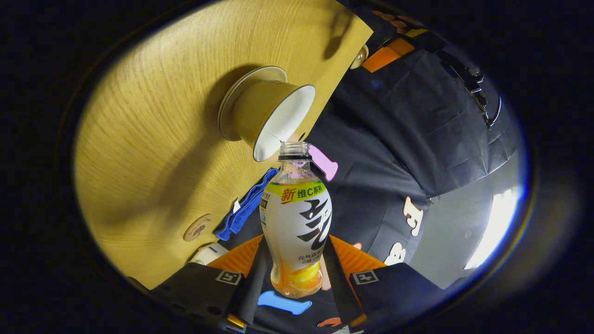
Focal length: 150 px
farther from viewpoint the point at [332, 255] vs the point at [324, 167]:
The point at [324, 167]
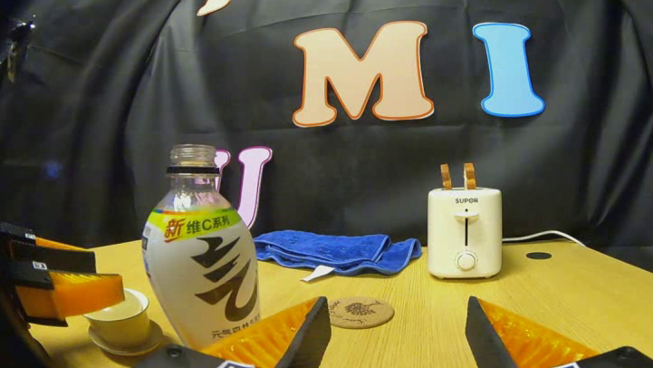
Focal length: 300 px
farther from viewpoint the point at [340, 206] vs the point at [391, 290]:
The point at [340, 206]
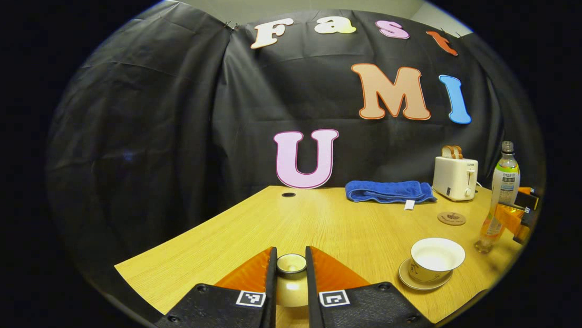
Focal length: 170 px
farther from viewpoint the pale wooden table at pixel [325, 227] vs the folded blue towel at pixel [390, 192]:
The folded blue towel
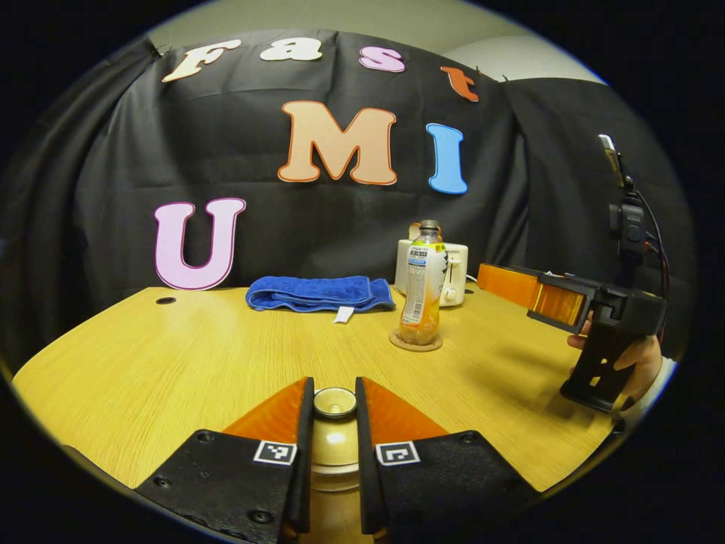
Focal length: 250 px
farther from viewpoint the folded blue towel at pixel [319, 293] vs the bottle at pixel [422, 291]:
The folded blue towel
